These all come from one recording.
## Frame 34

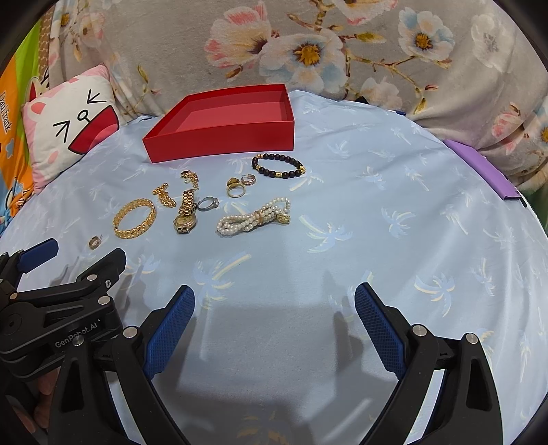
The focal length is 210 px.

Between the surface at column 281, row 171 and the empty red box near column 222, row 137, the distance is ten centimetres.
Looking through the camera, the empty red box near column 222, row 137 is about twenty-eight centimetres away.
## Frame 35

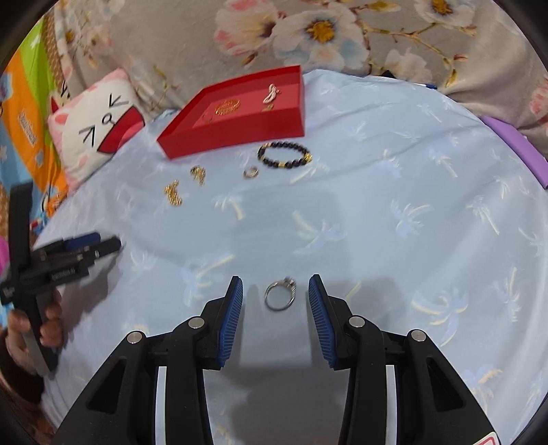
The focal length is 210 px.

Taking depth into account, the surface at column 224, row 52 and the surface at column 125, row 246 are fifty-two centimetres apart.
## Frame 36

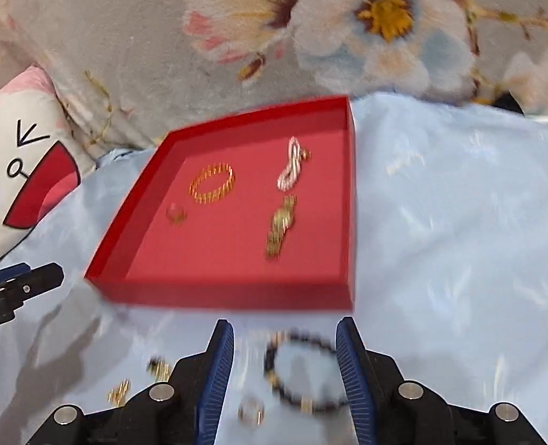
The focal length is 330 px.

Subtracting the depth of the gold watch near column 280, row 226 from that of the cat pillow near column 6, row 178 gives sixteen centimetres.
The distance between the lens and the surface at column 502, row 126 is thirty centimetres.
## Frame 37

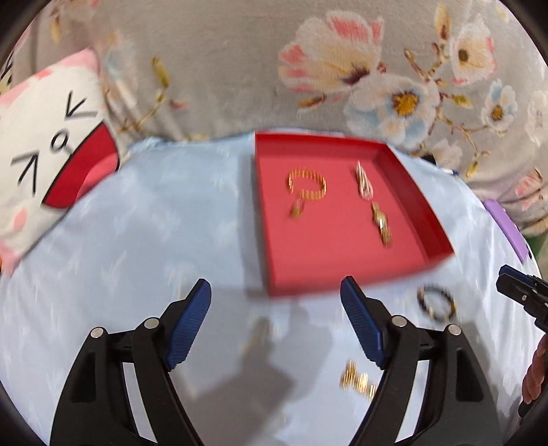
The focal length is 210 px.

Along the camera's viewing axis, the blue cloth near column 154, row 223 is twenty-five centimetres out.
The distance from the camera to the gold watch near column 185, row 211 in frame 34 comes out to nineteen centimetres.
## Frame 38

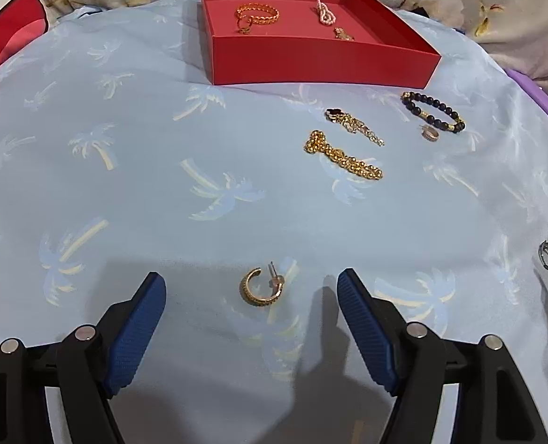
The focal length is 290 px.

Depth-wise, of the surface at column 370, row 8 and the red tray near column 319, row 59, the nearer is the red tray near column 319, row 59.
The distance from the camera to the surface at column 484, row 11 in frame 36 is twenty-six centimetres.
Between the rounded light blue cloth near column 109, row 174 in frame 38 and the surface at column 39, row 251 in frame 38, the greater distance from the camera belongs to the rounded light blue cloth near column 109, row 174 in frame 38.
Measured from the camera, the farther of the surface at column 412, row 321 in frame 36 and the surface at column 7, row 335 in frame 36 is the surface at column 7, row 335 in frame 36.
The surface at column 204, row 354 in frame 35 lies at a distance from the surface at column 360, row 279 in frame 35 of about eleven centimetres.
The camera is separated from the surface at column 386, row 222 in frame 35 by sixteen centimetres.
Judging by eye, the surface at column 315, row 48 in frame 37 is twenty-six centimetres from the camera.
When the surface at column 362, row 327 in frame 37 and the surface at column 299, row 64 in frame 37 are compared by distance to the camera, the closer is the surface at column 362, row 327 in frame 37.
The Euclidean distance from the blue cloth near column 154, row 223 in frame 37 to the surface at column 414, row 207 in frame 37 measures thirty-eight centimetres.
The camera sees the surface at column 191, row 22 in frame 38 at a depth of twenty-nine centimetres.
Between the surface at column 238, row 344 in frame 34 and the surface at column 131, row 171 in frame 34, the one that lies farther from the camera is the surface at column 131, row 171 in frame 34.
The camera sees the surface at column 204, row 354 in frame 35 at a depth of six centimetres.
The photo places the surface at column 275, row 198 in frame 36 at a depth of thirty-four centimetres.
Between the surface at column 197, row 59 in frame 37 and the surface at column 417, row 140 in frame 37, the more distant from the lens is the surface at column 417, row 140 in frame 37.
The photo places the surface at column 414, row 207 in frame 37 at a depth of twenty-eight centimetres.
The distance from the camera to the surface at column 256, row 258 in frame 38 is fourteen centimetres.
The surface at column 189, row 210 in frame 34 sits nineteen centimetres from the camera.
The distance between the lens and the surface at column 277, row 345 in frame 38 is twelve centimetres.
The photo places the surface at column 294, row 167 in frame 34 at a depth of twenty-seven centimetres.
